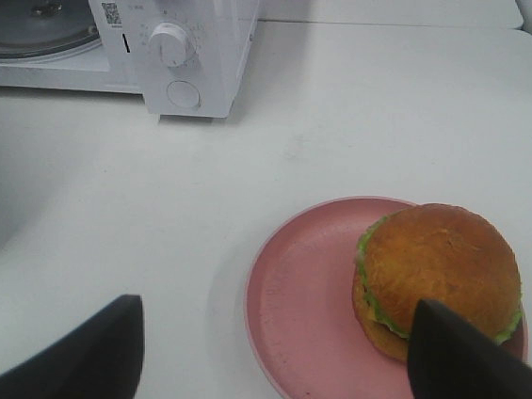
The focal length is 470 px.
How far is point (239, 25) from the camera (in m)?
0.533
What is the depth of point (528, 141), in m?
0.503
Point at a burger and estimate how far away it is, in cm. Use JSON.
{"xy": [437, 278], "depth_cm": 27.6}
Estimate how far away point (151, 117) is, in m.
0.546
